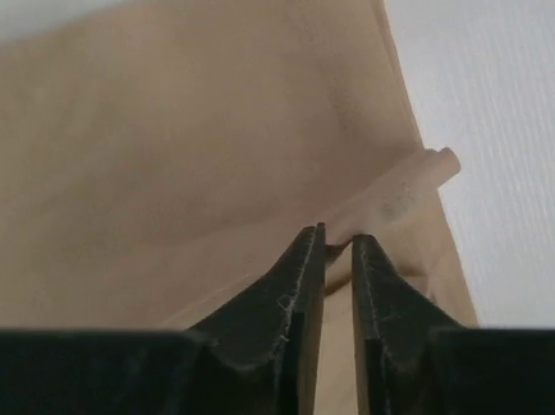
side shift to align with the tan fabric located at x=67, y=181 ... Left 4 inches
